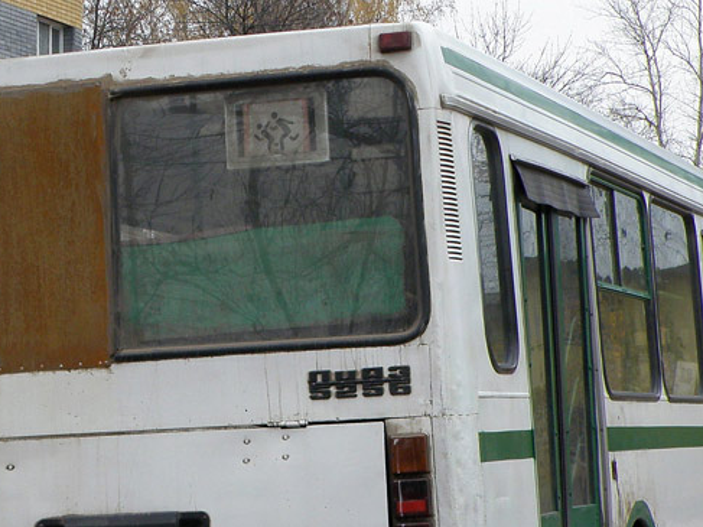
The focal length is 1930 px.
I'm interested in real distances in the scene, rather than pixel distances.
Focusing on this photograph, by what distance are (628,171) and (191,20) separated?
134 ft

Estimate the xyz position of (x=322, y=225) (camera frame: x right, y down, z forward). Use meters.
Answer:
(-0.10, -0.13, 6.43)

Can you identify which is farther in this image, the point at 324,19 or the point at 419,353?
the point at 324,19

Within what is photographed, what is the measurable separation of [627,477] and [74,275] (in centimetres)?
282

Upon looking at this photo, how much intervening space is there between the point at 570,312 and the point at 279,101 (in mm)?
1752

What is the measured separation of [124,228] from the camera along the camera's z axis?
6564mm

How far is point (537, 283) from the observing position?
7.25 metres

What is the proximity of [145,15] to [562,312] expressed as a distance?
43399mm

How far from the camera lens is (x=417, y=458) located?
6169mm

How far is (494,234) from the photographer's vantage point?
6.80 metres

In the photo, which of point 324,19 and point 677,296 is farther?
point 324,19

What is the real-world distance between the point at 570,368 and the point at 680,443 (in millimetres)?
1940

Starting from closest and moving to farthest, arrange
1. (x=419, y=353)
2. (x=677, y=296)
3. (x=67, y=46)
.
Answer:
1. (x=419, y=353)
2. (x=677, y=296)
3. (x=67, y=46)

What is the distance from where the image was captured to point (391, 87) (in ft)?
21.1

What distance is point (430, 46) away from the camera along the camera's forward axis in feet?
21.2

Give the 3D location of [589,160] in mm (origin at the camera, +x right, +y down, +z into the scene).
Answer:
(1010, -435, 8204)

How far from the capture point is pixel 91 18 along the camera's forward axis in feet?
160

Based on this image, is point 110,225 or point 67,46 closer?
point 110,225

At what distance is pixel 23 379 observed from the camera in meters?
6.56

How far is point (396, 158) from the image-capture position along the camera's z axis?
21.0ft

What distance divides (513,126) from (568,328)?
0.94 meters

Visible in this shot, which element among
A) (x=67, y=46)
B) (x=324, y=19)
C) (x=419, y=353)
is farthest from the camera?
(x=324, y=19)

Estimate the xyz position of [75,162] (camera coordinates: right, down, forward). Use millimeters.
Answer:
(-948, -347, 6619)
